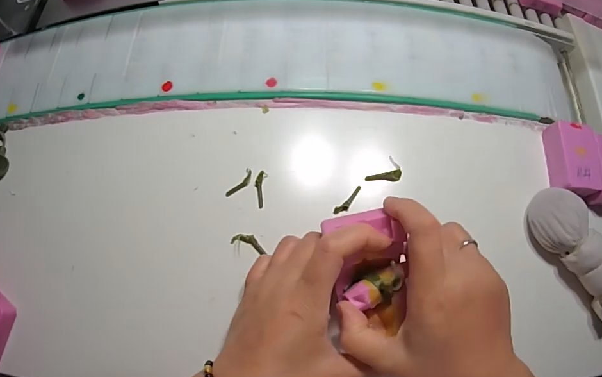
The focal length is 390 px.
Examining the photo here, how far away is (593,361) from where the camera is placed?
2.503 feet

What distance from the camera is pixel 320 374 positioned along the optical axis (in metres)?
0.23

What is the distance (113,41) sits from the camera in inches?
14.11

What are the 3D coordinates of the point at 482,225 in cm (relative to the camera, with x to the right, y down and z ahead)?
(49.6, 9.1, 99.4)

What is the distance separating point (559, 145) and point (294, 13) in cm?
28.6

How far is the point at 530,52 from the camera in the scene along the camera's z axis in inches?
14.22

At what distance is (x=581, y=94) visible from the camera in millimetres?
380

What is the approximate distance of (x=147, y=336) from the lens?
0.29 m

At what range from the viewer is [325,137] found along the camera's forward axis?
2.673ft

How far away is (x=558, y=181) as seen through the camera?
0.31 metres

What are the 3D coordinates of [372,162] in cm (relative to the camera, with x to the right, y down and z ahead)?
(15.4, -5.7, 84.7)

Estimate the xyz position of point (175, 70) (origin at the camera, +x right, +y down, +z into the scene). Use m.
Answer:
(-0.117, -0.113, 0.346)

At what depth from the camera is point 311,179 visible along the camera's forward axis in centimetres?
80.6
